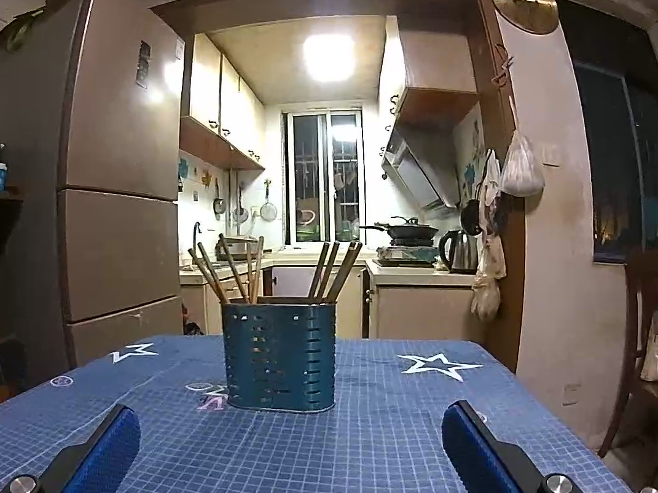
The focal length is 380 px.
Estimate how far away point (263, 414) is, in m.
0.461
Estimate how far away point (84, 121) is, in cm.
82.6
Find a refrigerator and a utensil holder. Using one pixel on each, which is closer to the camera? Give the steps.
Refrigerator: at (107, 172), depth ~ 94.1 cm
Utensil holder: at (279, 356), depth ~ 46.3 cm
Comparison: 46.3 < 94.1
Closer: utensil holder
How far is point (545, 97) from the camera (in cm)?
112.2
